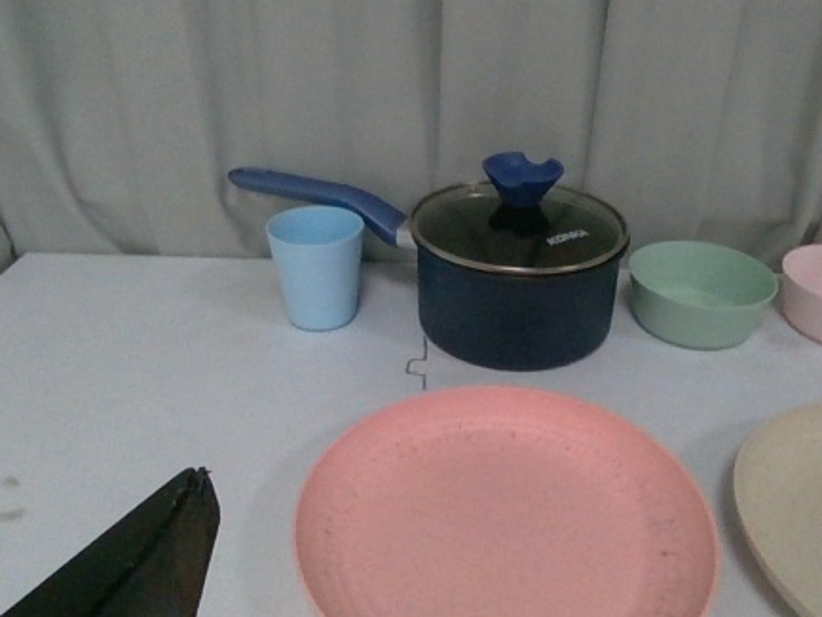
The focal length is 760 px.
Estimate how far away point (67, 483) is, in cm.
47.2
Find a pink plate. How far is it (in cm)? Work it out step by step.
Location: (505, 540)
Opposite edges: (297, 550), (716, 550)
Span in the image = 716 - 297 = 419 px
Real span ~ 21.9 cm
Distance from the camera = focal length * real span / span in the image = 760 * 21.9 / 419 = 39.7 cm
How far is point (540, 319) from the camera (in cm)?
55.1
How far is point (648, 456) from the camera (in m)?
0.463
